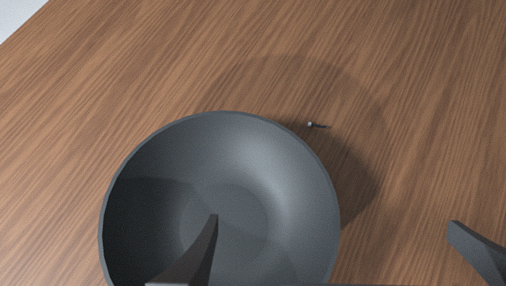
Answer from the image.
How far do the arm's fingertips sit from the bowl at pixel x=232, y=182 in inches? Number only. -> 5.2
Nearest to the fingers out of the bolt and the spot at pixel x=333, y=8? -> bolt
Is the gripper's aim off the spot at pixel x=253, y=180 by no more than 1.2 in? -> no
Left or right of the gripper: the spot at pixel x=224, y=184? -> left
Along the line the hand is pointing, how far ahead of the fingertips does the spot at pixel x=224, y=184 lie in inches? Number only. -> 4.6
